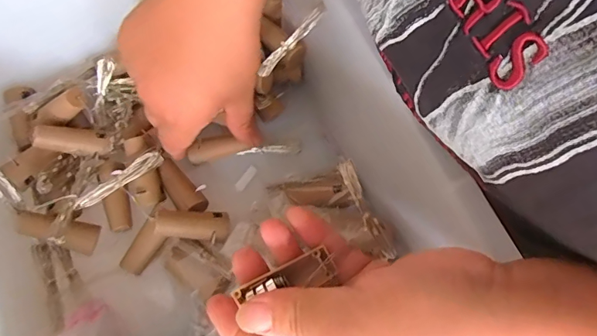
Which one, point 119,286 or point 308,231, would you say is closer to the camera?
point 308,231

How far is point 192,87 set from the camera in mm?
250

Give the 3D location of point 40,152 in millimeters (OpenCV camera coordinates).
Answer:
(-184, -11, 309)

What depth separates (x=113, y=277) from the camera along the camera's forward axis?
0.31 m

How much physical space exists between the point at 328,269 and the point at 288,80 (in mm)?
196

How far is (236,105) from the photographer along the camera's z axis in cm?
28.4

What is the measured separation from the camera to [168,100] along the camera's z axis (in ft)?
0.83

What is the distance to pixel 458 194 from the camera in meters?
0.22

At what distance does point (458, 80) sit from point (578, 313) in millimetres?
96

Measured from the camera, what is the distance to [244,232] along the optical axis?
303mm

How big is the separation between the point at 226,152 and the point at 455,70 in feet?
0.66

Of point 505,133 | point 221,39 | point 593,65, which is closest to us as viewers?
point 593,65

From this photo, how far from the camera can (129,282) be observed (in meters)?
0.31

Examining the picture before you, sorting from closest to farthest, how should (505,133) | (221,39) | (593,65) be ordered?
(593,65) < (505,133) < (221,39)

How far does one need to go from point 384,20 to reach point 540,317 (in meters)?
0.14

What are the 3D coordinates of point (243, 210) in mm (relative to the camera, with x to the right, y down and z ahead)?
(-42, 32, 326)

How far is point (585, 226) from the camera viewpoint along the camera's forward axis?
154mm

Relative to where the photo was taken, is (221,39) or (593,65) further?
(221,39)

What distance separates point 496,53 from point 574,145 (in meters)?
0.04

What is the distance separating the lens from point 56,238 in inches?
10.95

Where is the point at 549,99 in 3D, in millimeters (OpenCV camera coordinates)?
(85, -23, 147)

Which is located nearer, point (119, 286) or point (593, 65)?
point (593, 65)

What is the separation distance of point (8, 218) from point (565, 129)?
333mm
